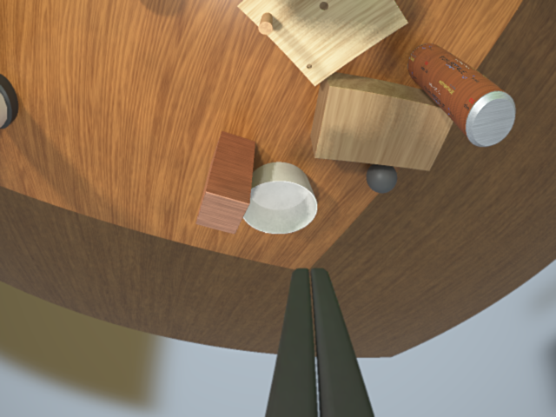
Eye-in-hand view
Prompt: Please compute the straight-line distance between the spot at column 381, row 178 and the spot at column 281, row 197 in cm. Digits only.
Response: 15

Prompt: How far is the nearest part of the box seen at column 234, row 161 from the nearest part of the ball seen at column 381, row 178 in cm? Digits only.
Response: 15

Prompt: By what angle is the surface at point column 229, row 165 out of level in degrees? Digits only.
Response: 90

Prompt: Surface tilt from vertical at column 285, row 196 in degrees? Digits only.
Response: 90

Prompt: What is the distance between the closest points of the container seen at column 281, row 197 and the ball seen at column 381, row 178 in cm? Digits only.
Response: 7

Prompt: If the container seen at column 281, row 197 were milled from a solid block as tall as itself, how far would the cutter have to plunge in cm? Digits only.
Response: 4

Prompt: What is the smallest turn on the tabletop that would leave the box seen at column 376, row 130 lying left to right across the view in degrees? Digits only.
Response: 5

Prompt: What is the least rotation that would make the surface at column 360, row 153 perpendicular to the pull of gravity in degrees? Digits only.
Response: 0

